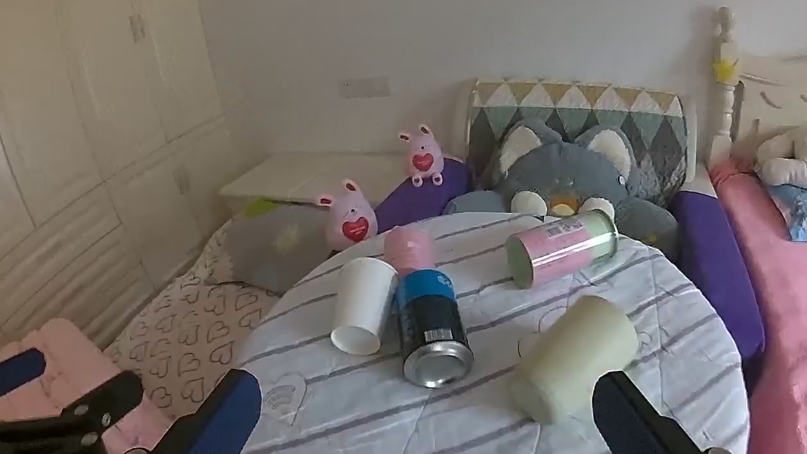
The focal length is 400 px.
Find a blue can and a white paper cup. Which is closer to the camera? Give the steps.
Blue can: at (437, 354), depth ≈ 33.8 cm
White paper cup: at (365, 281), depth ≈ 41.5 cm
Comparison: 33.8 < 41.5
Closer to the camera: blue can
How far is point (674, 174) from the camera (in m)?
0.919
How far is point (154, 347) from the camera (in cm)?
107.4
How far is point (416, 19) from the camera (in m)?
1.219
